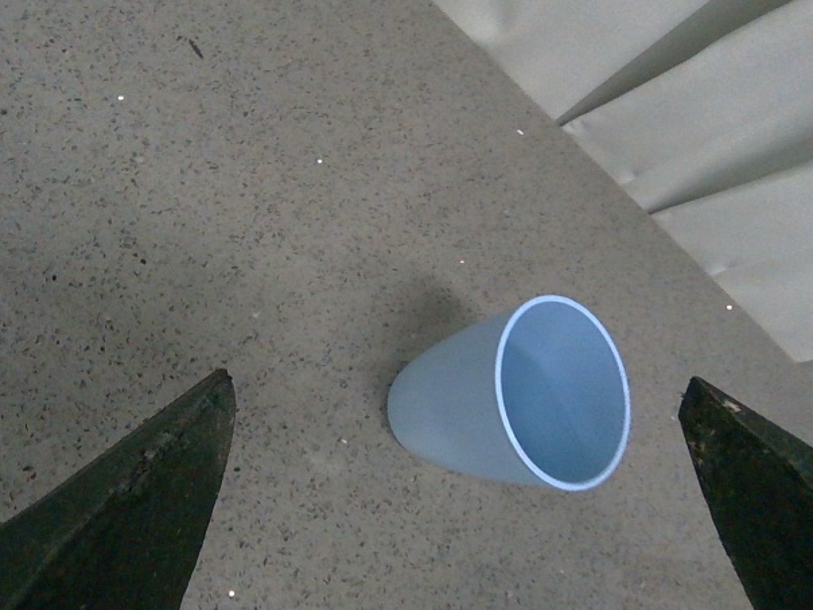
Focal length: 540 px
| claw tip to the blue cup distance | 18.5 cm |
